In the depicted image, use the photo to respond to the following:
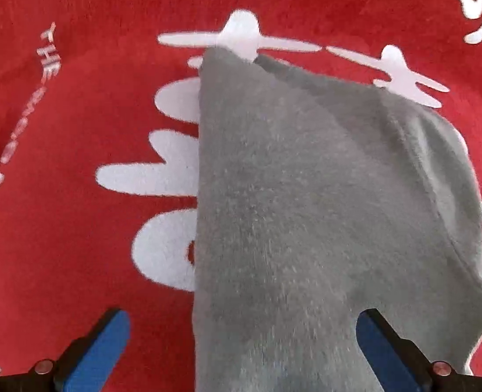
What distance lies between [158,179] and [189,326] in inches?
4.21

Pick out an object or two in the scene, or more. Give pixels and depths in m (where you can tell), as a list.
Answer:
- red blanket (85, 19)
- folded grey cloth (309, 239): 0.134 m

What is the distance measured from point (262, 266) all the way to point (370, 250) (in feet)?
0.202

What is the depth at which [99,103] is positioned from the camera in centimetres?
23.6

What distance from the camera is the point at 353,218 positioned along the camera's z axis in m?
0.140

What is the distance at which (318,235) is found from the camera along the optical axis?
135 mm

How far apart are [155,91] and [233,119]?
118mm

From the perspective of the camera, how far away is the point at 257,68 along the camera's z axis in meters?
0.200

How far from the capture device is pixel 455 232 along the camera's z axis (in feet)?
0.453

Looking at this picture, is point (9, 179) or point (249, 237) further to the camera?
point (9, 179)

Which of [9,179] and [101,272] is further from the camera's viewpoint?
[9,179]

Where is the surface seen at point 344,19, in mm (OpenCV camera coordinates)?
(122, -218, 260)

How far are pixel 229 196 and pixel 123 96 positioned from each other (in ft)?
0.574

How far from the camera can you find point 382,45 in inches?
11.05

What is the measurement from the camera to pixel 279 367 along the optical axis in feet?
0.361

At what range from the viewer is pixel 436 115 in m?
0.188

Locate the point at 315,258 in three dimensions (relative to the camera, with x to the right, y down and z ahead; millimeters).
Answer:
(37, 31, 130)

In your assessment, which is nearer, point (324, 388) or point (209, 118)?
point (324, 388)
